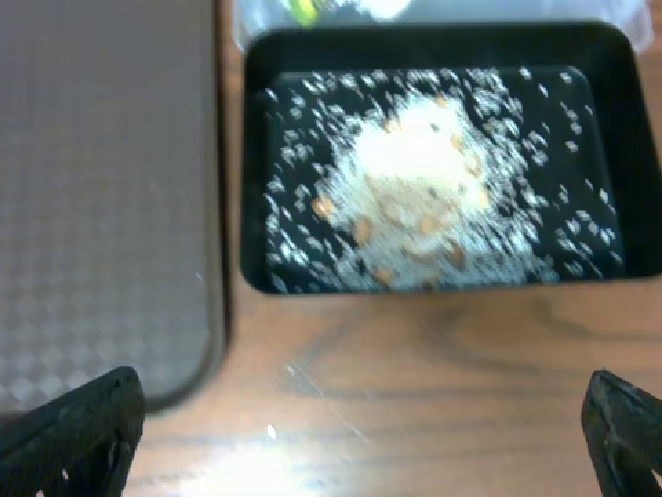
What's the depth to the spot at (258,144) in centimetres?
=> ~32.2cm
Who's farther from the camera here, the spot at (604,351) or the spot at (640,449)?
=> the spot at (604,351)
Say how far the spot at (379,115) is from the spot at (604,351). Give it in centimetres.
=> ~22.6cm
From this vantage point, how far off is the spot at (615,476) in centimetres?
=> ~8.2cm
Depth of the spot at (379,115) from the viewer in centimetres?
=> ~32.9cm
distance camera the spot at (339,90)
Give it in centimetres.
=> ~33.7cm
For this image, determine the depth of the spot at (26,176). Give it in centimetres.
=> ~33.0cm
